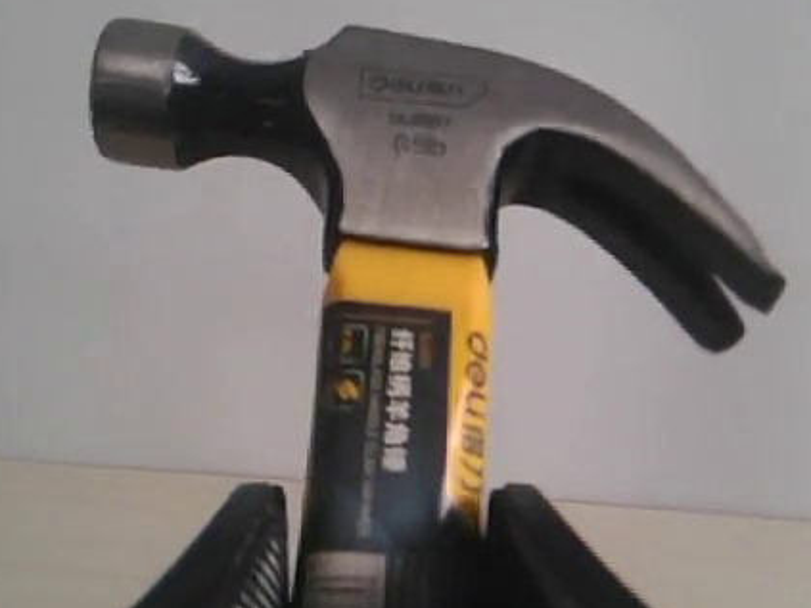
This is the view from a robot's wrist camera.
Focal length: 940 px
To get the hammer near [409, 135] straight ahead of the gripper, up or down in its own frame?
up
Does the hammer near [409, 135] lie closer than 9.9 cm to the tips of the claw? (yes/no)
yes
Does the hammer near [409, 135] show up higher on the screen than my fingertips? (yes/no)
yes
